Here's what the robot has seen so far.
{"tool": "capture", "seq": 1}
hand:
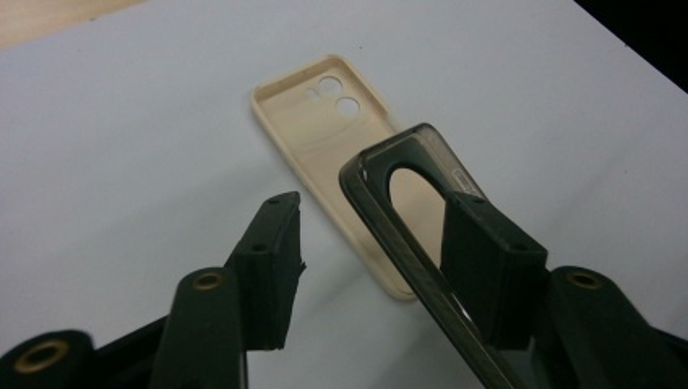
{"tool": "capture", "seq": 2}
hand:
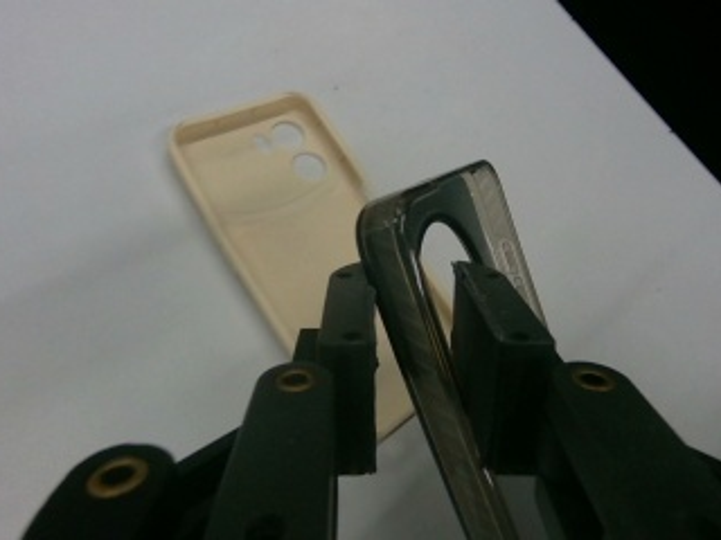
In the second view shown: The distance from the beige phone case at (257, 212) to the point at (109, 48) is 114 mm.
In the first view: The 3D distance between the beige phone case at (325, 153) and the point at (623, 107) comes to 275 mm.
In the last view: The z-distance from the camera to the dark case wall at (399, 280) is 95 mm.
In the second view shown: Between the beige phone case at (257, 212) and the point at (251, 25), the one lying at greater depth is the point at (251, 25).
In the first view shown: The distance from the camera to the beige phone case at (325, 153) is 237 mm.
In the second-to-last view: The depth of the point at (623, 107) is 309 mm.
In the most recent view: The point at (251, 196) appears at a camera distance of 236 mm.
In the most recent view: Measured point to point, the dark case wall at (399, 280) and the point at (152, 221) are 159 mm apart.
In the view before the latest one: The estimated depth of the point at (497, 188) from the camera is 253 mm.
